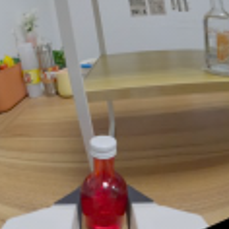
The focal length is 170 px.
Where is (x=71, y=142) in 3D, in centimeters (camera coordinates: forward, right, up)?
(34.4, -9.0, -6.0)

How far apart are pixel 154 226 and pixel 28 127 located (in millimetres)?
433

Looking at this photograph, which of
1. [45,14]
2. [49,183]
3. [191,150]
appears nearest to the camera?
[49,183]

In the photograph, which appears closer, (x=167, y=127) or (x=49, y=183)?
(x=49, y=183)

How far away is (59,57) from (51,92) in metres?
0.765

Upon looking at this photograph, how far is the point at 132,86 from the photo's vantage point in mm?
141

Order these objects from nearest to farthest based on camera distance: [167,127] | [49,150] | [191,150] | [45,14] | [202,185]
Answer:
[202,185], [191,150], [49,150], [167,127], [45,14]

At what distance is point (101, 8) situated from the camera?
1.623 meters

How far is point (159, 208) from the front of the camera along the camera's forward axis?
86 millimetres

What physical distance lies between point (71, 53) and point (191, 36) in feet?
6.694

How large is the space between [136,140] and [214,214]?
0.207 meters

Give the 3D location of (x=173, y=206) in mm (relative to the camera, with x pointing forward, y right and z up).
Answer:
(192, 81, -123)

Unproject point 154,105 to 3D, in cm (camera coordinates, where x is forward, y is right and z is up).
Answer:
(45.3, 10.9, 2.3)

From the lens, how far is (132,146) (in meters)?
0.315

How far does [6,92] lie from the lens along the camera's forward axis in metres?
0.506

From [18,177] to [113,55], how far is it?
0.287 m

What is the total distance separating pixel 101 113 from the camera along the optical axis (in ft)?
1.465

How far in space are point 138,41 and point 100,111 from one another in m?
1.596

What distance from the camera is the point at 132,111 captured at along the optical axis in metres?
0.438

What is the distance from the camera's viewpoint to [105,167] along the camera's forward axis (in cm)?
10.4

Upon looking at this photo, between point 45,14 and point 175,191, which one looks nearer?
point 175,191

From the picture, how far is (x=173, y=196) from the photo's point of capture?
20.6cm

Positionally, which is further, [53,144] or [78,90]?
[53,144]
